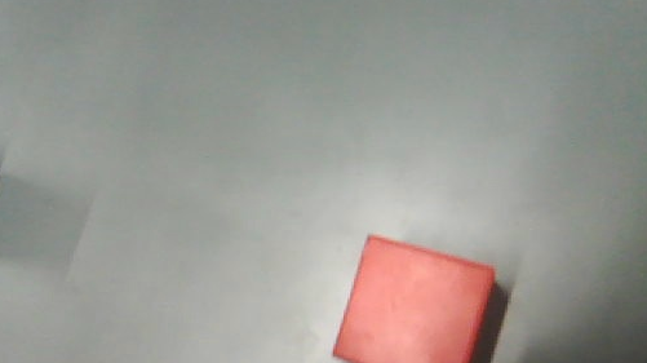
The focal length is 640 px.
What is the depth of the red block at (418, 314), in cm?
16.7
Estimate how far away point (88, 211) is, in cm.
25.0
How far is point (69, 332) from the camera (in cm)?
24.7
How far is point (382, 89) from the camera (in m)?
0.222
